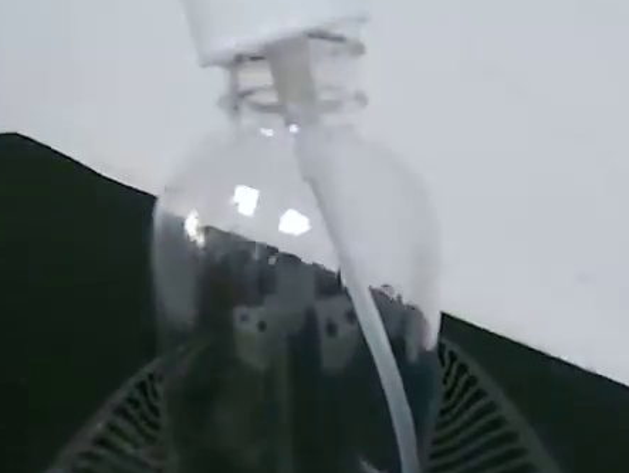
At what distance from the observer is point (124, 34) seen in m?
0.360

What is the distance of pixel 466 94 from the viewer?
0.889 feet

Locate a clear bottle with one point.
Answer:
[297,286]

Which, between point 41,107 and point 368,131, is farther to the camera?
point 41,107

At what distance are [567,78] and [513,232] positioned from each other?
0.066 m

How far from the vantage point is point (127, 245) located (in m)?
0.298

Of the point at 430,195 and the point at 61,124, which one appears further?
the point at 61,124

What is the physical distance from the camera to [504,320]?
27.7cm

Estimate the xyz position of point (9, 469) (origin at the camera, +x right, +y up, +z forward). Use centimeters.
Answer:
(-8.5, -6.5, 18.4)

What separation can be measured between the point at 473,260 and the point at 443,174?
41 mm

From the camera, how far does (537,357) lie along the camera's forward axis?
24.6cm

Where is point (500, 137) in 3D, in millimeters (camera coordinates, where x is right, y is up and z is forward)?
(78, 42, 267)

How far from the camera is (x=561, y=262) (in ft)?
0.864

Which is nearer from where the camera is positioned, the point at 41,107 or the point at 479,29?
the point at 479,29

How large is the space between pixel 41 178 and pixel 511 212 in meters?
0.245

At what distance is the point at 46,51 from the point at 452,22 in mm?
258

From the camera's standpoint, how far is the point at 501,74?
0.858 feet

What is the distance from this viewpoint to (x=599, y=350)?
0.259 m
